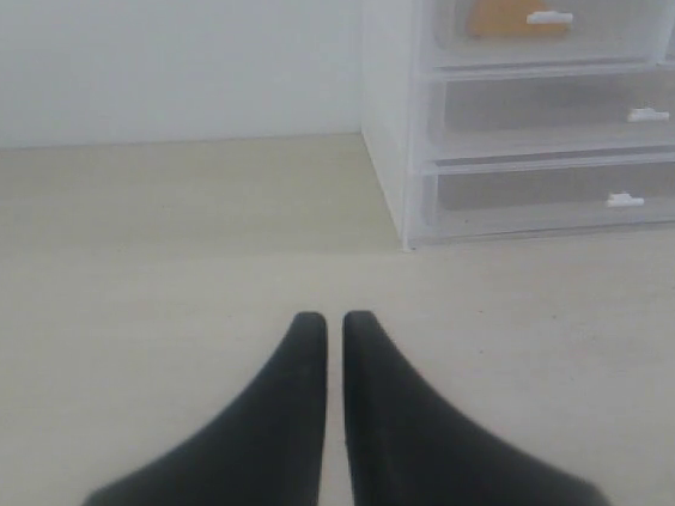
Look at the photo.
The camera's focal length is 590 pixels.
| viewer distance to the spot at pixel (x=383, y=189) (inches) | 21.8 |
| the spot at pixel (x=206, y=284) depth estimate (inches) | 17.7 |
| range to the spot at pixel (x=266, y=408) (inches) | 3.1 |
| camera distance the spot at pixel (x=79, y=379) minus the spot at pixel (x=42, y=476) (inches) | 2.2 |
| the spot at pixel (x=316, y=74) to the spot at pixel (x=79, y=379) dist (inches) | 15.8 |
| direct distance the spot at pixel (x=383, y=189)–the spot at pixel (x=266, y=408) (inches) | 19.0 |
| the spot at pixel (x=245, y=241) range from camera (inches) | 19.6 |
